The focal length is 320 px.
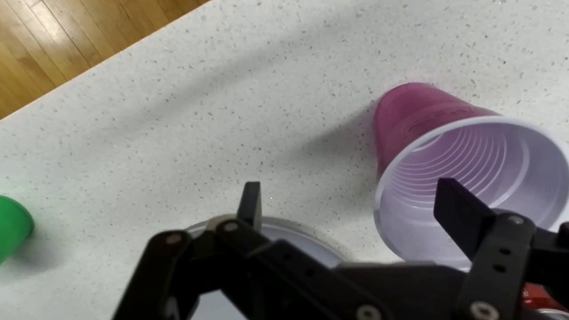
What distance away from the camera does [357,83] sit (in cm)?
25.2

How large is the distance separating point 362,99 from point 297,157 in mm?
74

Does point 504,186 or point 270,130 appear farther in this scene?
point 270,130

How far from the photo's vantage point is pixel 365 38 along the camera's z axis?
0.237 m

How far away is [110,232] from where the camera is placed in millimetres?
348

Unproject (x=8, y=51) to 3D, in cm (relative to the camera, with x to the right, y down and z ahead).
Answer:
(-99.9, -37.6, 116.1)

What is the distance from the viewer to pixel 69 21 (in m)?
1.097

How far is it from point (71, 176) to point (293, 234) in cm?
22.4

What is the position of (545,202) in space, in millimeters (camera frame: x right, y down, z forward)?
(138, 25, 174)

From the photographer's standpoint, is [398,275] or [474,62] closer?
[398,275]

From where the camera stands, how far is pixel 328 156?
0.932 feet

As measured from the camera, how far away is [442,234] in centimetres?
20.0

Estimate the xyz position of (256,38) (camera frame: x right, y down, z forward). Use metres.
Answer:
(-0.023, -0.089, 0.243)

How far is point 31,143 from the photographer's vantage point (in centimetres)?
30.3

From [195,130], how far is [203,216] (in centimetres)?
9.5

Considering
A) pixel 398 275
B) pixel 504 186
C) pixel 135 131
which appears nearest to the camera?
pixel 398 275

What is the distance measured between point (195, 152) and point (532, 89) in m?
0.276

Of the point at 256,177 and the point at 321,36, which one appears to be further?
the point at 256,177

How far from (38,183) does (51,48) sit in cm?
108.8

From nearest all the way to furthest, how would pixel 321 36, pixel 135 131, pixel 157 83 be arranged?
pixel 321 36 → pixel 157 83 → pixel 135 131

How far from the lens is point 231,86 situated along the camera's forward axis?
0.262 m

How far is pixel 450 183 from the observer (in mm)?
148

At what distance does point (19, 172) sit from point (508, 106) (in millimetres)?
444
